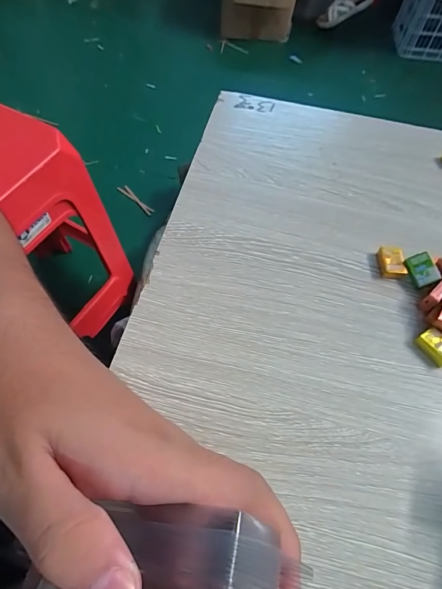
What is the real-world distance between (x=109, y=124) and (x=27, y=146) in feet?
3.687

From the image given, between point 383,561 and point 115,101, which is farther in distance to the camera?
point 115,101

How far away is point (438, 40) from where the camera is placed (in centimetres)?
177.9

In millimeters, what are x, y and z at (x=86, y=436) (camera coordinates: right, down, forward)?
(-45, 47, 111)

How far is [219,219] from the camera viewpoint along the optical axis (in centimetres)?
32.8

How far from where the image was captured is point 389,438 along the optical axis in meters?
0.230

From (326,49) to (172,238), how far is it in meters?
2.013

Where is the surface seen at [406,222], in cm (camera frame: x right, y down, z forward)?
(16.2, -6.0, 34.2)

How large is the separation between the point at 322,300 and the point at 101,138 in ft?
5.103

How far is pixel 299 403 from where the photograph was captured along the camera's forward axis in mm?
238

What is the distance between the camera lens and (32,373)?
126mm

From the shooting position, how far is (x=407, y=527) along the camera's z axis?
200 millimetres

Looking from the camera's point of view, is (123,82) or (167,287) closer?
(167,287)

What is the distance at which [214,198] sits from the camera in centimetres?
34.2

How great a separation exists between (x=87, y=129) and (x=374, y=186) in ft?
5.220

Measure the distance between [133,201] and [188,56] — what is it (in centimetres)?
99.8

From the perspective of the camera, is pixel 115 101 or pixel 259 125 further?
pixel 115 101

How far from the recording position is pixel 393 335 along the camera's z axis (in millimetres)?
276

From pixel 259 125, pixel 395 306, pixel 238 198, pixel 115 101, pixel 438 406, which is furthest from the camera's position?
pixel 115 101

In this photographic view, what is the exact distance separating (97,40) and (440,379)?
2246 millimetres

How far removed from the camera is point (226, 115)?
1.364ft

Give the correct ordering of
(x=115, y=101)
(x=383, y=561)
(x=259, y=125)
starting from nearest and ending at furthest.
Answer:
1. (x=383, y=561)
2. (x=259, y=125)
3. (x=115, y=101)

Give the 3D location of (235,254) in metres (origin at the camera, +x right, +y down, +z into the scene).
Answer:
(0.011, -0.031, 0.308)
